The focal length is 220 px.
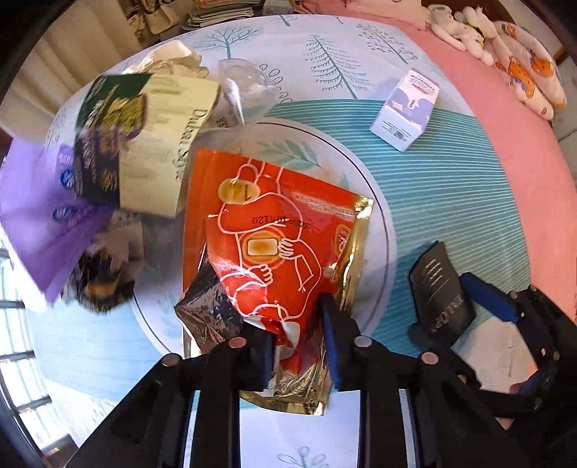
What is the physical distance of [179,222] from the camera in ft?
0.459

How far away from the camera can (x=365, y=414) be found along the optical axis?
0.141ft

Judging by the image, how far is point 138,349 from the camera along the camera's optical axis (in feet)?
0.432

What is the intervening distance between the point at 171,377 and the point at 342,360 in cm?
6.0

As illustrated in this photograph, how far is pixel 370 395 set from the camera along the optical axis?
49 mm

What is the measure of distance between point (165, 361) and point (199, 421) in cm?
3.4

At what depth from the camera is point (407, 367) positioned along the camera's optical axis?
63mm

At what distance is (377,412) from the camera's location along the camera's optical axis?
4.2 cm

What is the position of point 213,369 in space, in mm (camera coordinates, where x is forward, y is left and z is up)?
(60, 27, -40)

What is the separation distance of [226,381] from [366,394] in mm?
41

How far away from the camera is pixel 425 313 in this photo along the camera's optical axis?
5.09 inches

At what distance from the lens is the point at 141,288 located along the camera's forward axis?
13.5 cm

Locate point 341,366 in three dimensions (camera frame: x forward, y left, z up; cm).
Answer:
(6.8, -1.6, -4.3)
